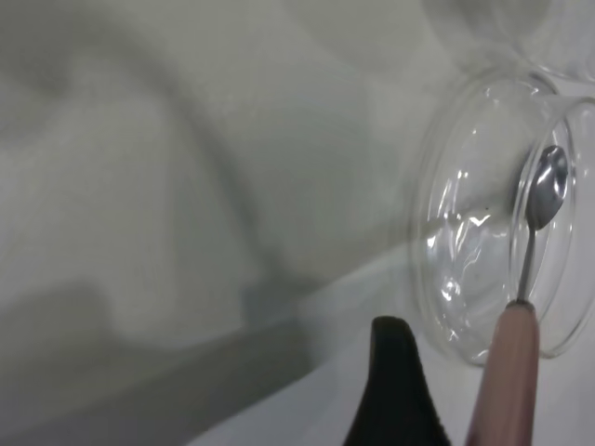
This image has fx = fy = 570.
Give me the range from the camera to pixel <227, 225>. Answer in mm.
110 millimetres.
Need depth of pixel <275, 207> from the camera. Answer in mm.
118 millimetres.
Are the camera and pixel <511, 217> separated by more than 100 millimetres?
Yes.
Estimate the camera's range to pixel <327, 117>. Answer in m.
0.126 metres.
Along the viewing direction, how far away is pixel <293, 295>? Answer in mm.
125 millimetres.
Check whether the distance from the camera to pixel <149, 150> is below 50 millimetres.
No.
